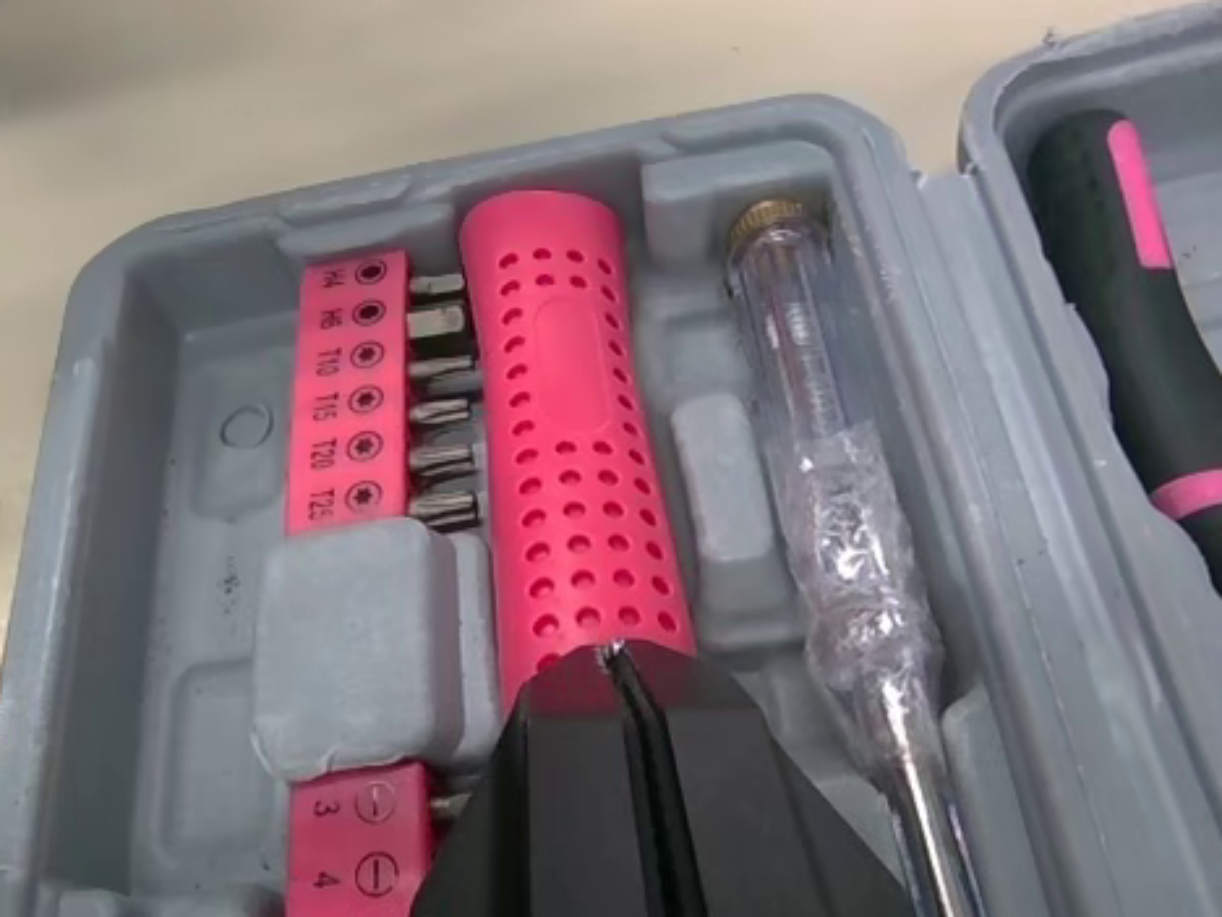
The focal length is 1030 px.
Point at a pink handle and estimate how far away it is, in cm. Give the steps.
Pixel: (580, 536)
Endpoints: (488, 450), (646, 430)
Size in pixels = √((646 − 488)² + (450 − 430)²) = 159 px
Real size ≈ 2.0 cm
Distance = focal length × real size / size in pixels = 1030 × 2.0 / 159 = 13.0 cm
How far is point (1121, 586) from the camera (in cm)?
10.8
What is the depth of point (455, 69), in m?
0.193
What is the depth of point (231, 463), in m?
0.151
